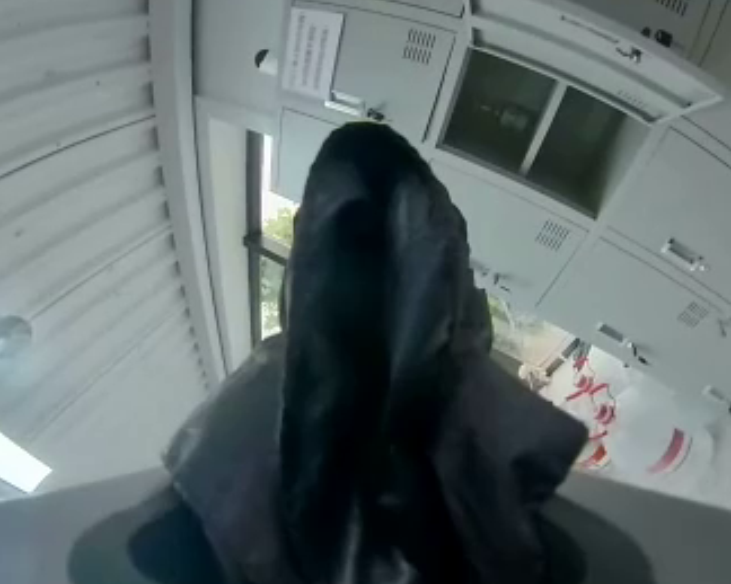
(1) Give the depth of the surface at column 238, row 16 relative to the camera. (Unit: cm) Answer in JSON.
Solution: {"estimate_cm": 116.5}
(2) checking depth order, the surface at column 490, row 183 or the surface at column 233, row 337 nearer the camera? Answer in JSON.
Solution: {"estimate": "surface at column 490, row 183"}
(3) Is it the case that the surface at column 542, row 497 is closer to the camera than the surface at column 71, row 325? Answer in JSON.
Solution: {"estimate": true}
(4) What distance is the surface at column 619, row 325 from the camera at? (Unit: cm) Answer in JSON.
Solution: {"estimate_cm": 80.8}
